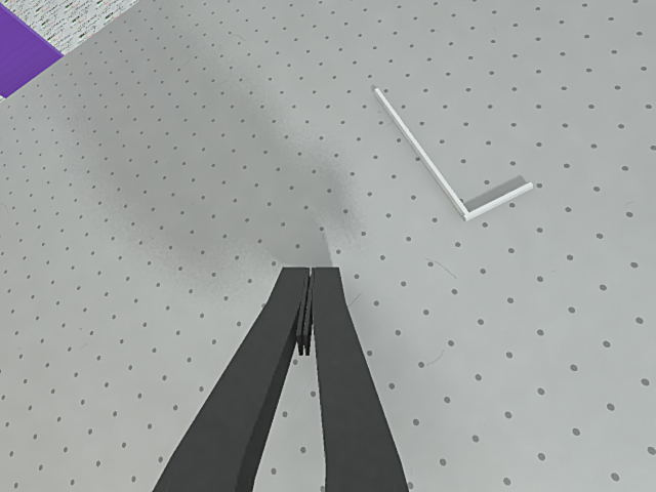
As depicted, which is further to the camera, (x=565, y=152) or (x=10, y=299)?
(x=10, y=299)

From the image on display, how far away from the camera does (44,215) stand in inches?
6.28

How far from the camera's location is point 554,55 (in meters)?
0.121

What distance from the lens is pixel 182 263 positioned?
0.429ft

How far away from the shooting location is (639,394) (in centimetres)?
8.4

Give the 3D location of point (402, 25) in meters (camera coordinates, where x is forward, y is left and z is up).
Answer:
(0.144, -0.042, 0.124)

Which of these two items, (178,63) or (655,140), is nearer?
(655,140)

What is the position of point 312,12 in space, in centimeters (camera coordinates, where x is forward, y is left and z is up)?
(16.1, 1.0, 14.6)

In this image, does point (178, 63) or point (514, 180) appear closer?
point (514, 180)

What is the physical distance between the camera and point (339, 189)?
124mm

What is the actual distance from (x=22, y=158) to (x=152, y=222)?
13.1 centimetres

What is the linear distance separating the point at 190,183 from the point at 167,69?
0.312 ft

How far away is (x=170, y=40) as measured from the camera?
181 mm

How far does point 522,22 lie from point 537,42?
0.015m

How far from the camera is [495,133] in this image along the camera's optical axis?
11.6 cm

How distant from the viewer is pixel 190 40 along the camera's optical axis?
6.96 inches

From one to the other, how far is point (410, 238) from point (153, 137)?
16.4 cm

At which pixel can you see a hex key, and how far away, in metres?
(440, 177), 0.113 metres
